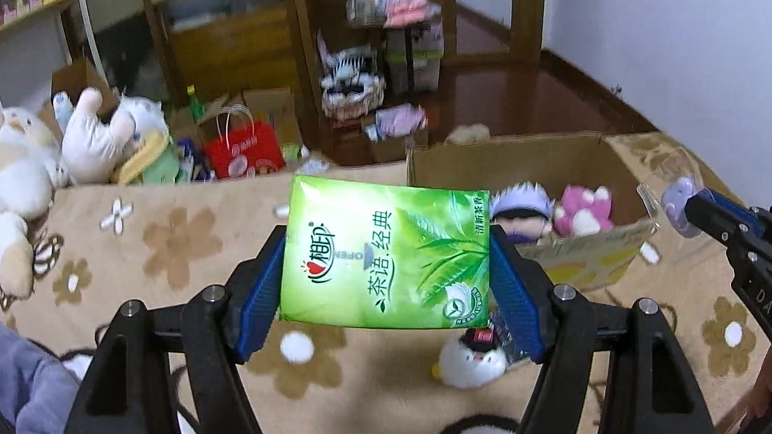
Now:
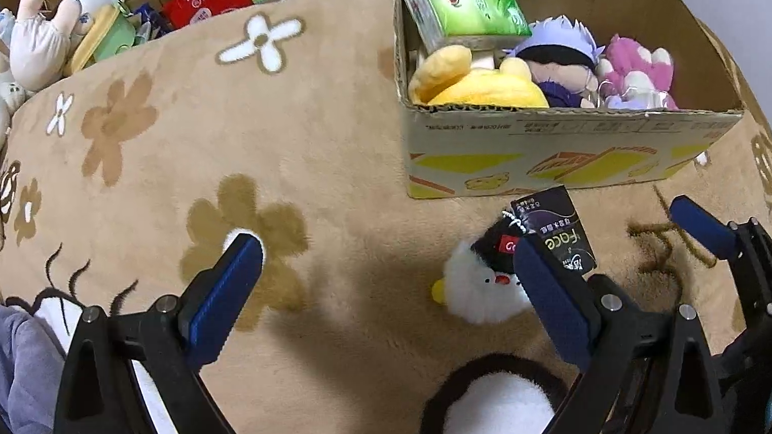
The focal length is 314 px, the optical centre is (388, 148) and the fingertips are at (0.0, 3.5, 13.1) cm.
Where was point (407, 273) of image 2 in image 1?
[414, 359]
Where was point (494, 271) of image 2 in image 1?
[474, 351]
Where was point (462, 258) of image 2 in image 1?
[451, 345]
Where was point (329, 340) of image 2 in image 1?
[357, 405]
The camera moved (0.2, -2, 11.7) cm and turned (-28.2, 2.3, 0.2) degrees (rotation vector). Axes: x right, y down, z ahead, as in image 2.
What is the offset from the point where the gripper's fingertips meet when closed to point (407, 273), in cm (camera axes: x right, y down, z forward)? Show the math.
Match in image 1: (414, 359)
Lens distortion: too large to triangulate
Estimated depth ≈ 18.9 cm
Right of the camera ≈ 1.2 cm
Down from the camera ≈ 8.0 cm
From the fingertips = (right, down, depth) - fingertips = (1.2, 8.0, 18.9) - (0.0, 3.5, 13.1) = (1.2, 4.5, 5.8) cm
Would closing now pinch that exact spot? no
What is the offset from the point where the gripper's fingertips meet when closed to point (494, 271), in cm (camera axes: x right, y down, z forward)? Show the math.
Match in image 1: (474, 351)
Lens distortion: too large to triangulate
Estimated depth ≈ 15.8 cm
Right of the camera ≈ 5.9 cm
Down from the camera ≈ 6.9 cm
From the fingertips = (right, down, depth) - fingertips = (5.9, 6.9, 15.8) - (0.0, 3.5, 13.1) = (5.9, 3.4, 2.7) cm
Would closing now pinch that exact spot? no
